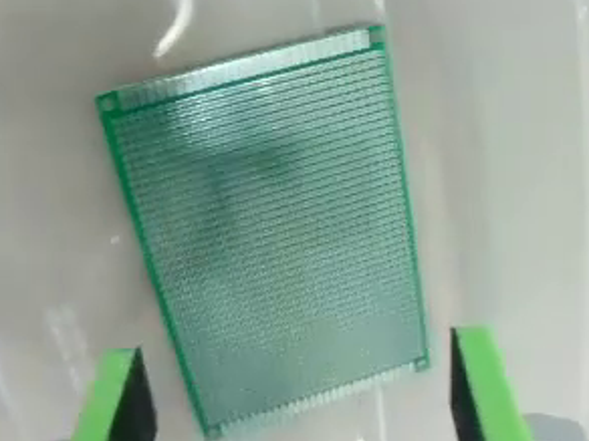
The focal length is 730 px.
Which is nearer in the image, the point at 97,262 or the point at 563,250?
the point at 563,250

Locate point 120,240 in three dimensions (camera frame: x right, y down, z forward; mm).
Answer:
(-49, 6, 201)

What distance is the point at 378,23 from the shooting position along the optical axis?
0.197 metres

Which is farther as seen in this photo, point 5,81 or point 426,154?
point 426,154

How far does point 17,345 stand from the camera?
20.5 cm

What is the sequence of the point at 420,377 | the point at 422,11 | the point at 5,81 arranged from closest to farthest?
the point at 5,81 → the point at 422,11 → the point at 420,377

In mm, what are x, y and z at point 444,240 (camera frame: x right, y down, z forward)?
(48, 7, 232)

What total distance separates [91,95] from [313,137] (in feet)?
0.205

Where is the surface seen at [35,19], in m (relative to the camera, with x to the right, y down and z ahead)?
(-0.065, -0.050, 0.172)

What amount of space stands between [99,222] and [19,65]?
49mm

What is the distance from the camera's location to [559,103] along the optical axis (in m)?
0.160

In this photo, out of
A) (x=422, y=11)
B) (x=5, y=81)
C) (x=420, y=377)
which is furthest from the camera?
(x=420, y=377)

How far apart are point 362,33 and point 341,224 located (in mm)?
57

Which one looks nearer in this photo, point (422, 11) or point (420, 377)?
point (422, 11)

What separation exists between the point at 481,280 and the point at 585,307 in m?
0.064

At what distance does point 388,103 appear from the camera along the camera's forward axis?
8.12 inches

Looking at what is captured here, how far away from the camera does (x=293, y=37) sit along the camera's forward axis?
0.633ft

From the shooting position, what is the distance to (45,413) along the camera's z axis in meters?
0.217

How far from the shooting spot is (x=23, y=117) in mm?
180

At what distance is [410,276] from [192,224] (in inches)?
2.89

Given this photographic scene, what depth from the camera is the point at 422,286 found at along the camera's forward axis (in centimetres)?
23.6

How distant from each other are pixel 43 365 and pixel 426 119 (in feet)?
0.449

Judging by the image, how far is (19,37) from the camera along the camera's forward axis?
172 mm
